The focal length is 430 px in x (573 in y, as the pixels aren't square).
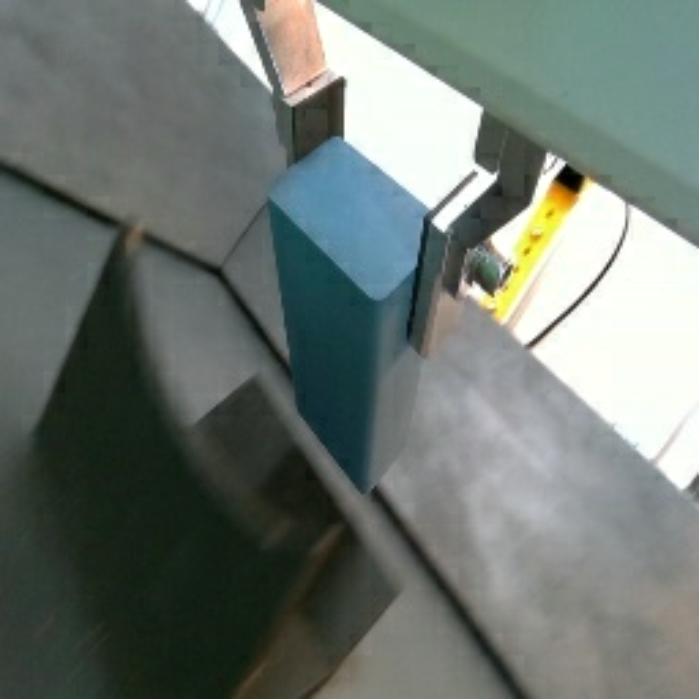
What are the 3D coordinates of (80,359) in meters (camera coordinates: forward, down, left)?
(0.160, 0.002, 0.098)

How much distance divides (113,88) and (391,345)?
1.174 feet

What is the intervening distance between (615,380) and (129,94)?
1.733 ft

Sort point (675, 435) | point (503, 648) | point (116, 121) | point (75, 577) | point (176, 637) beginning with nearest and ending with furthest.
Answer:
point (176, 637) → point (75, 577) → point (503, 648) → point (116, 121) → point (675, 435)

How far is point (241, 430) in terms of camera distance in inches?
9.09

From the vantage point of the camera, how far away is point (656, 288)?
456 millimetres

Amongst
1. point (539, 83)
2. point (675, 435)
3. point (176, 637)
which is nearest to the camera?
point (539, 83)

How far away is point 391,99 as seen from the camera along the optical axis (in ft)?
2.189

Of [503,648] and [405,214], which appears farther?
[503,648]

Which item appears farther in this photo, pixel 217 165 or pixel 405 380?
pixel 217 165

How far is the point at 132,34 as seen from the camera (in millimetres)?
381

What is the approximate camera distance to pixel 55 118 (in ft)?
1.066

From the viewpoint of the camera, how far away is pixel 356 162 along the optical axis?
137 mm

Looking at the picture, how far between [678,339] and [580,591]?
0.261 meters

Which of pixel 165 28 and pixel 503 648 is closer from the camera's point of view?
pixel 503 648

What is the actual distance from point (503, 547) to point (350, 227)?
0.258m

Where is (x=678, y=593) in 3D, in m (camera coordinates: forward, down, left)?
(0.300, 0.128, -0.238)

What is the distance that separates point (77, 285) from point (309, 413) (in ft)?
0.574

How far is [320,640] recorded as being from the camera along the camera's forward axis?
0.180 metres

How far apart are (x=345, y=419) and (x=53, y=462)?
0.111m

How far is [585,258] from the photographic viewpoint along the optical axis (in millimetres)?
496

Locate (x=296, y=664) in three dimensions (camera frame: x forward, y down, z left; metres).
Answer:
(0.164, 0.091, 0.017)

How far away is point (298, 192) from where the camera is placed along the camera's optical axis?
0.131 metres
